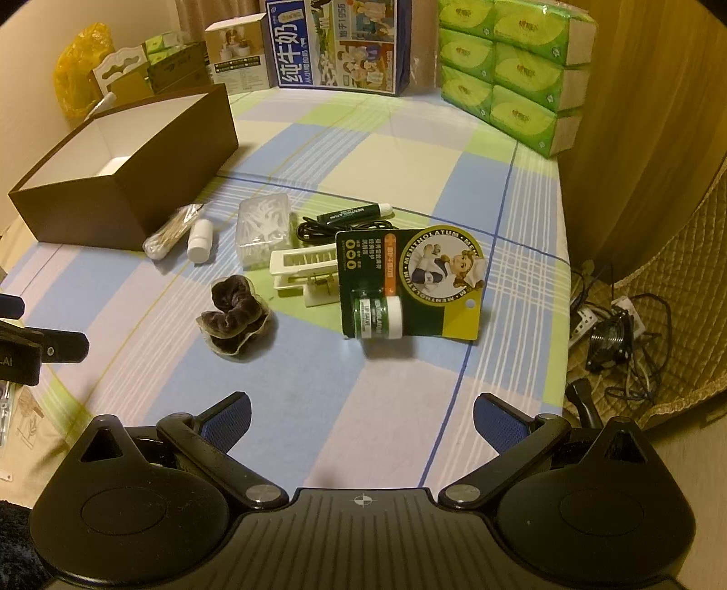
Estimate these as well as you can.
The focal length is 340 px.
Is the surface at (134, 503) or is the surface at (292, 442) the farther one from the camera? The surface at (292, 442)
Is the surface at (461, 350) or is the surface at (336, 228) the farther one from the camera? The surface at (336, 228)
Is the surface at (261, 203) or is the surface at (330, 152) the farther one from the camera? The surface at (330, 152)
If I'm looking through this camera, how far away is the surface at (375, 313) in inches? 9.8 in
